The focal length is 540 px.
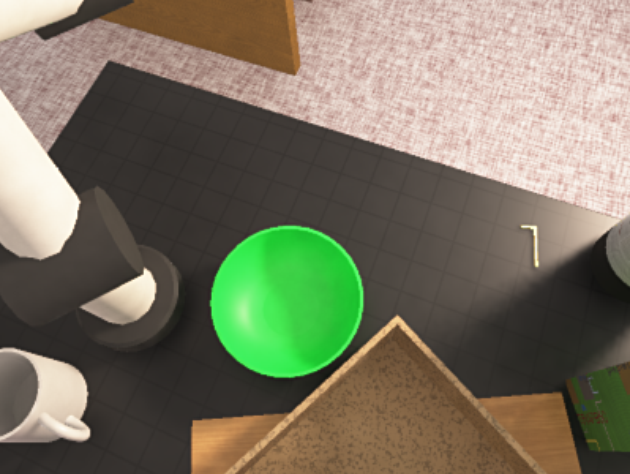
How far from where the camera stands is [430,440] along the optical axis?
21.94 inches

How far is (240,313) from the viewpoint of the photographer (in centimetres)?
60.0

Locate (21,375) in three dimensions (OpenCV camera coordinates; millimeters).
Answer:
(-314, 147, 585)

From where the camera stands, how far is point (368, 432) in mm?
563

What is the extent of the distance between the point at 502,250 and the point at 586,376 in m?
0.159

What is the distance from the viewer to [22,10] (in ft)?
1.325

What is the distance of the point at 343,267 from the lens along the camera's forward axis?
0.592 meters

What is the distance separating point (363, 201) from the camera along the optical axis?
25.71 inches

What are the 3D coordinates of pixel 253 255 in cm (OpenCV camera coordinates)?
(-6.9, 2.0, 60.6)

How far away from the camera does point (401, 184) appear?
658 mm

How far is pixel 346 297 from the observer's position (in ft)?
1.942

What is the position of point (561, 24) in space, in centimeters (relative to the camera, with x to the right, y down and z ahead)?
(71.1, -61.4, 154.0)

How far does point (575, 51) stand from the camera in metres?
1.505
